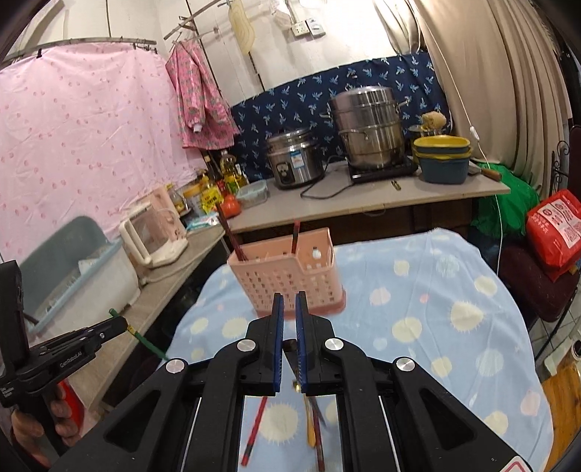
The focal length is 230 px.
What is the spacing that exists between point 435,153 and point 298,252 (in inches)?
22.90

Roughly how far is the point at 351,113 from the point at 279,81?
2.173 feet

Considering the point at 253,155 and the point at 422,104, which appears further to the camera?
the point at 253,155

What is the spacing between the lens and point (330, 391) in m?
0.07

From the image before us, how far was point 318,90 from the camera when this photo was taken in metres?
1.02

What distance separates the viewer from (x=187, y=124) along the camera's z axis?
1041mm

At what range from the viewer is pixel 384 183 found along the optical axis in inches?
31.96

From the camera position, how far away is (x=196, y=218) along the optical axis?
105.5cm

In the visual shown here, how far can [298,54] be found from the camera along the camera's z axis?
1.02m

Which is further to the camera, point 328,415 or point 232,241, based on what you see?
point 232,241

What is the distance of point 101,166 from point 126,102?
386 mm

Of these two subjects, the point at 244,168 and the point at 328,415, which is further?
the point at 244,168

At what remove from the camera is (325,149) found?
1230mm

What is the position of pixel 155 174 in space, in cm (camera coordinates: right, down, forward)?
(-67.1, -31.2, 97.9)

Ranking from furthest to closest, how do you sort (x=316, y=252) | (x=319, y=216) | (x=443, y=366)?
(x=319, y=216)
(x=316, y=252)
(x=443, y=366)

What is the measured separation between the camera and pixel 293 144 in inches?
38.10

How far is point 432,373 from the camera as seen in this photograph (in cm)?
23.2

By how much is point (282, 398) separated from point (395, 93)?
1.29m

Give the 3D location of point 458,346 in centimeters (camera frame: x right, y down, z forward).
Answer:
(25.1, 16.2, 24.4)

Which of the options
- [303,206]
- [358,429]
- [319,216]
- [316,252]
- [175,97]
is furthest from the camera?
[175,97]

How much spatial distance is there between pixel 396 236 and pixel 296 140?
59.3 centimetres

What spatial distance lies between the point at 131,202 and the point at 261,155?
80.2 centimetres

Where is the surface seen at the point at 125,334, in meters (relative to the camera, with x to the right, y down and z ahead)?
(-0.421, 0.245, 0.432)
